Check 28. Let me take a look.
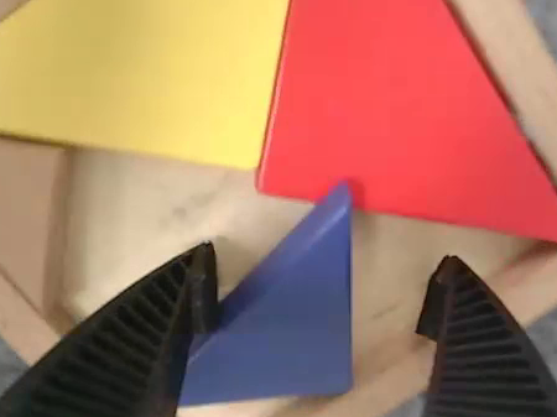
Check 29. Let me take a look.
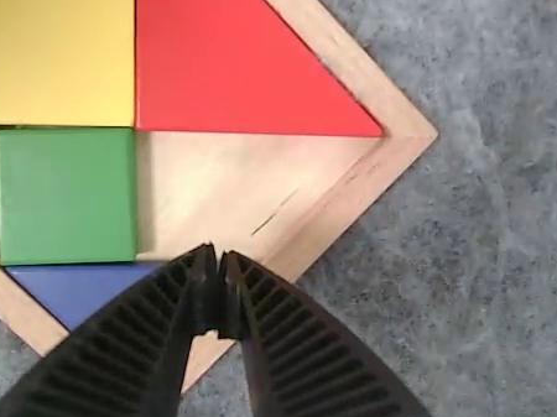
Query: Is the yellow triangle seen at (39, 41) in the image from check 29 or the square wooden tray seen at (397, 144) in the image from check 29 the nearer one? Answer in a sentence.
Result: For the yellow triangle seen at (39, 41) in the image from check 29 versus the square wooden tray seen at (397, 144) in the image from check 29, closer to the camera is the yellow triangle.
